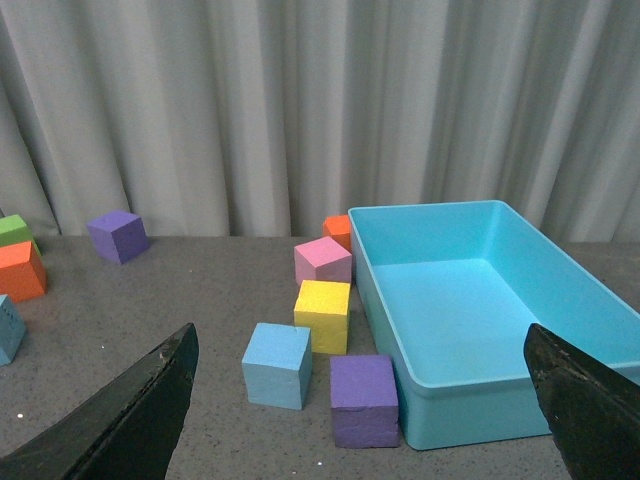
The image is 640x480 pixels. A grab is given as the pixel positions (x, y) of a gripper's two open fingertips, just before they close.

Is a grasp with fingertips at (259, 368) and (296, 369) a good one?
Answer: No

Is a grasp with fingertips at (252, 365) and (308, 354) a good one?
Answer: No

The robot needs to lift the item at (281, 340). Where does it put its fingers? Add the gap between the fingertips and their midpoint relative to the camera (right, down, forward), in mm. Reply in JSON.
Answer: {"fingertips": [[237, 367], [319, 371]], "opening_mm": 85, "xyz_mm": [-44, 128, 411]}

